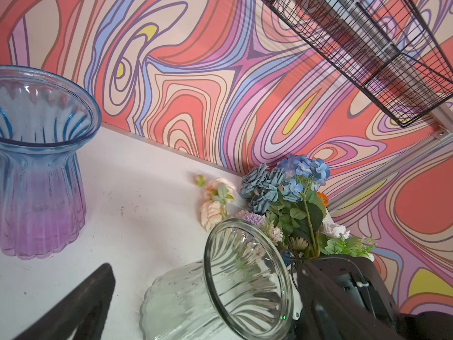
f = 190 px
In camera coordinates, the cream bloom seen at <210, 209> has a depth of four hundred fifty-four millimetres.
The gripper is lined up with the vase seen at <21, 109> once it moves one hundred seventy-nine millimetres to the left and fifty-two millimetres up.
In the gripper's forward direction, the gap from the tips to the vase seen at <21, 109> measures one hundred twenty-seven millimetres.
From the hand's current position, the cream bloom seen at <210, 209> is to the right.
